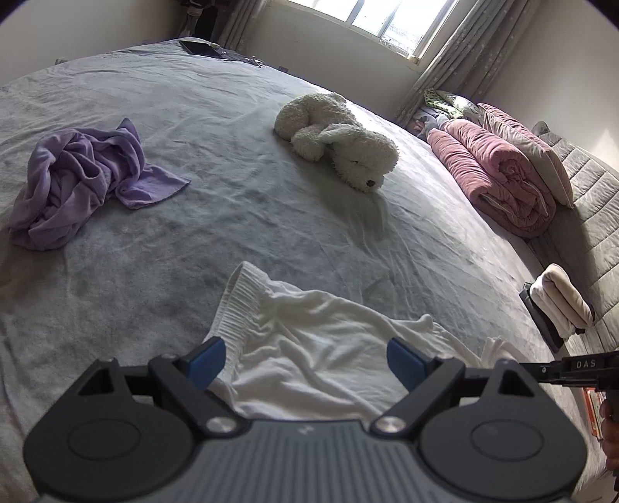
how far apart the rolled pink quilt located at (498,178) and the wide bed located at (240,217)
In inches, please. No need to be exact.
43 inches.
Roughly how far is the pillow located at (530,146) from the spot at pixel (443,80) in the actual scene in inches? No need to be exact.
59 inches.
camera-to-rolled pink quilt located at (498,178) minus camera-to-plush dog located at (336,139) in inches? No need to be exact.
18 inches.
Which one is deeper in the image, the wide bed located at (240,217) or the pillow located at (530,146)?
The pillow.
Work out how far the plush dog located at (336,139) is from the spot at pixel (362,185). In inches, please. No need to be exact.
4 inches.
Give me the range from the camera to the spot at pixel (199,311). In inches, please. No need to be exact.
9 inches.
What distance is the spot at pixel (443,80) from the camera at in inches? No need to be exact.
72 inches.
